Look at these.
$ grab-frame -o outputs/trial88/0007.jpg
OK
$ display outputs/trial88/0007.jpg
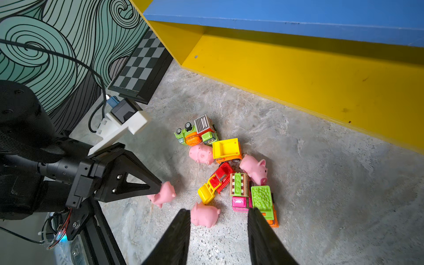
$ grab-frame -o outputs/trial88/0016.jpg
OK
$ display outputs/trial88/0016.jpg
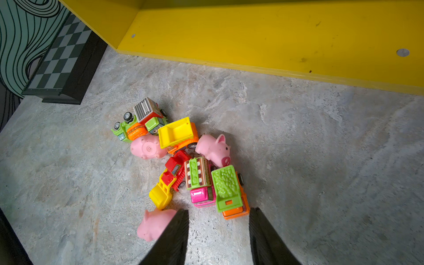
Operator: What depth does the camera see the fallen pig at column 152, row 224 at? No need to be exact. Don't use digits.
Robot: sixteen centimetres
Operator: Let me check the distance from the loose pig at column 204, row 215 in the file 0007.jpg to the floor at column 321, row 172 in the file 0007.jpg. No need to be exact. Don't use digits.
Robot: seventeen centimetres
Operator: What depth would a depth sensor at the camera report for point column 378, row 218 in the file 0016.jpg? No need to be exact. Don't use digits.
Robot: thirteen centimetres
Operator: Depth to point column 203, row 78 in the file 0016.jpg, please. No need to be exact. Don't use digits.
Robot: twenty-three centimetres
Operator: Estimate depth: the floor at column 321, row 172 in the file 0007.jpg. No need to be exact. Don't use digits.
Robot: twenty centimetres
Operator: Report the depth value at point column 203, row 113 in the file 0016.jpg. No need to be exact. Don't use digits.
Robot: twenty-one centimetres
